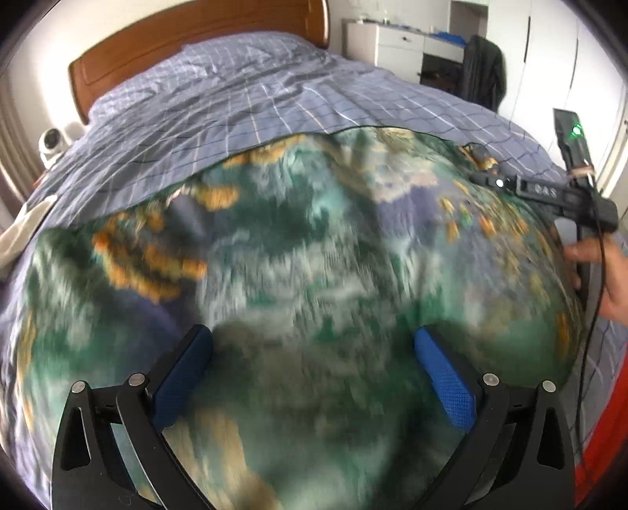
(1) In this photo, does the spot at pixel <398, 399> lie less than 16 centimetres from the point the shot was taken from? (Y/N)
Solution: Y.
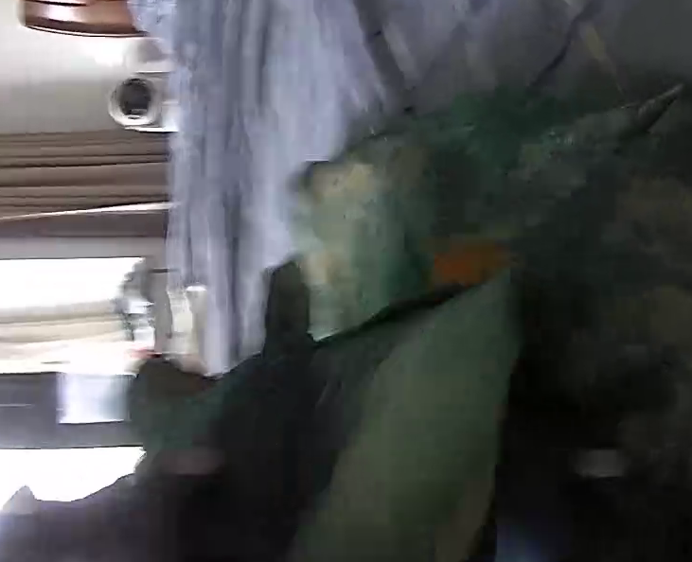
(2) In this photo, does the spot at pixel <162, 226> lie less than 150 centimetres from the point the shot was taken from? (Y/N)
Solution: N.
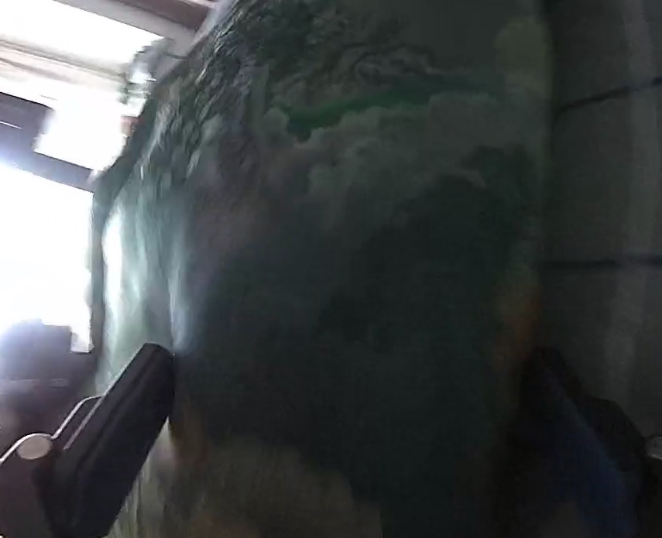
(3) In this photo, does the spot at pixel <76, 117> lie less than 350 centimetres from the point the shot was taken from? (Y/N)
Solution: Y.
